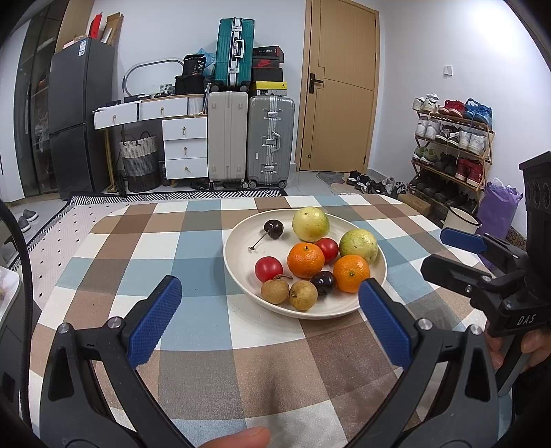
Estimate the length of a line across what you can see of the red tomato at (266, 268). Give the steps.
True size ~ 3.1 cm
Endpoints: (255, 274), (279, 262)
Apparent size = sqrt((279 - 255)**2 + (274 - 262)**2) = 27 px
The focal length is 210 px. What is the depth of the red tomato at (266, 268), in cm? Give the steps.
Distance = focal length * true size / apparent size = 210 * 3.1 / 27 = 24.1 cm
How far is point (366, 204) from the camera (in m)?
0.496
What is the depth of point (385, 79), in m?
2.012
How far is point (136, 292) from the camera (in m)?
0.213
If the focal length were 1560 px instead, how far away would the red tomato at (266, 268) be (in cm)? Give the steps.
Distance = focal length * true size / apparent size = 1560 * 3.1 / 27 = 179.1 cm
